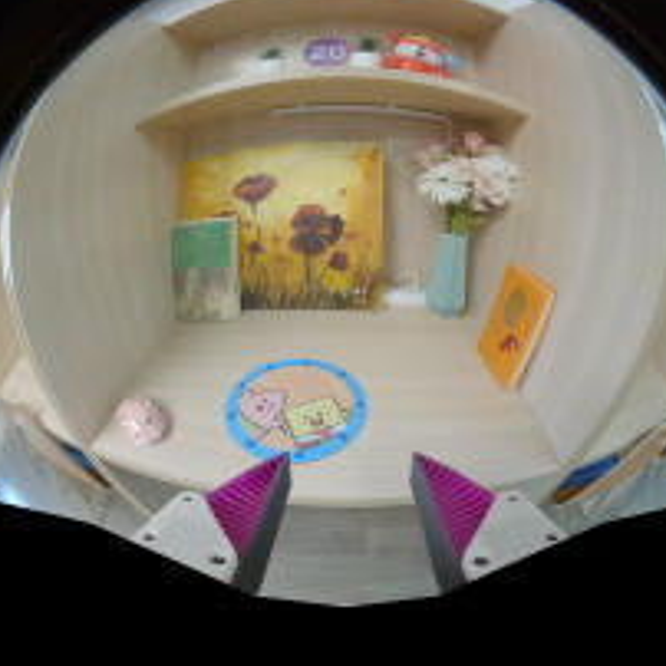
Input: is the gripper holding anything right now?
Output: No, it's empty.
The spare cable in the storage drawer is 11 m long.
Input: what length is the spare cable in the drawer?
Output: 11 m
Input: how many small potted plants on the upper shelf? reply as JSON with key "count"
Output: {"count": 2}
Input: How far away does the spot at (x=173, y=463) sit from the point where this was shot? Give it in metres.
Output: 0.324m
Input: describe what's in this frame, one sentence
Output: A two-jaw gripper faces a light wood desk nook with a yellow flower painting, a vase of flowers, two books, a round cartoon mat and a small pink object, with ornaments on the shelf above.
